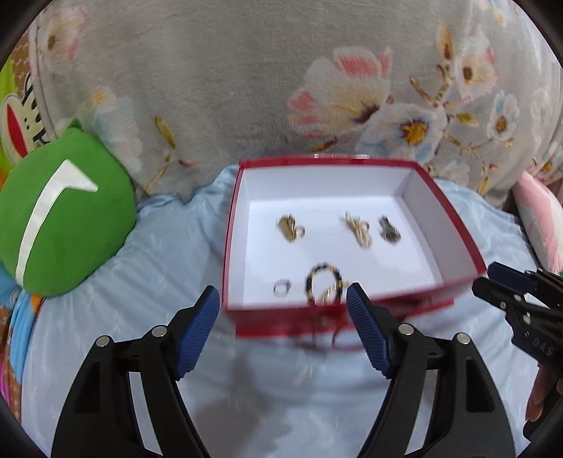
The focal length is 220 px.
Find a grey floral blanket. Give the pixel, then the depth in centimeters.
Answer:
(246, 88), 27.9 centimeters

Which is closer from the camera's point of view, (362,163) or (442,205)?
(442,205)

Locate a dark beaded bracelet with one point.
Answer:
(322, 281)

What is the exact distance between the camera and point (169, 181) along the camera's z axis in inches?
15.62

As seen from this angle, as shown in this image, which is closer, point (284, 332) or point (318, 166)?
point (284, 332)

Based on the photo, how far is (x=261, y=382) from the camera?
0.622 ft

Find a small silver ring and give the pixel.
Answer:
(281, 286)

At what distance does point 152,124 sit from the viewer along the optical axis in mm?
292

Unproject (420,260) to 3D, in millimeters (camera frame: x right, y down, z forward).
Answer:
(228, 52, 300)

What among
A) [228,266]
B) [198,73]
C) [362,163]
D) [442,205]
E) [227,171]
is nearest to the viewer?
[228,266]

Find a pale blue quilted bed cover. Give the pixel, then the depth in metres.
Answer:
[140,267], 0.294 metres

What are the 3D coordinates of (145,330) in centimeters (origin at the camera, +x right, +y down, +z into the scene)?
(-18.0, 13.4, 22.2)

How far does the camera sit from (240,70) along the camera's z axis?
0.833ft

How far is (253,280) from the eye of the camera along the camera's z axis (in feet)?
0.95

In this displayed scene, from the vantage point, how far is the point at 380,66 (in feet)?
0.81

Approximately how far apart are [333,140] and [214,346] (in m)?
0.38

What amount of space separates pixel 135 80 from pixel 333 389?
0.49 metres

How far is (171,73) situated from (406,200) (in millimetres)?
480

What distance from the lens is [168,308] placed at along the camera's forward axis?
0.25 metres

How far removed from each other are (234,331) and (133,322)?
0.486ft

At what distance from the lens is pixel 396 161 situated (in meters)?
0.34
